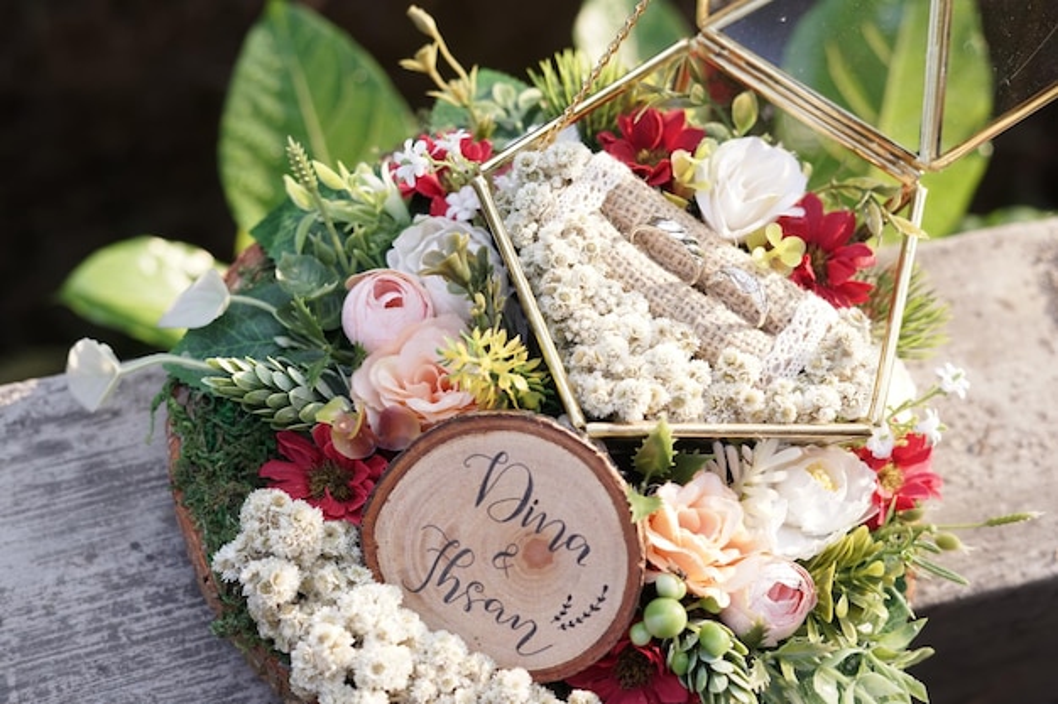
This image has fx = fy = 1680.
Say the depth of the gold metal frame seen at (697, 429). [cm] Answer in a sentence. The distance from the camera to the gold metal frame seen at (697, 429) is 39.2 centimeters.
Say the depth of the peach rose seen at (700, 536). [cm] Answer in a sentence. The distance from the camera to the peach rose seen at (700, 536) is 39.5 centimeters.
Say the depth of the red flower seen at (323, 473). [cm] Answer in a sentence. The distance from the camera to the red flower seen at (323, 473) is 41.3 centimeters.
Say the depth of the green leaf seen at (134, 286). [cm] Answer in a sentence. The distance from the camera to the green leaf seen at (134, 286) is 55.0 centimeters.
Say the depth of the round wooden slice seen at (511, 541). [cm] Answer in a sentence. The distance from the camera to the round wooden slice seen at (511, 541) is 39.7 centimeters.
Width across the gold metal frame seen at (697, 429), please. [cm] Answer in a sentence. A grasp on the gold metal frame seen at (697, 429) requires a jaw opening of about 10.9 centimeters.
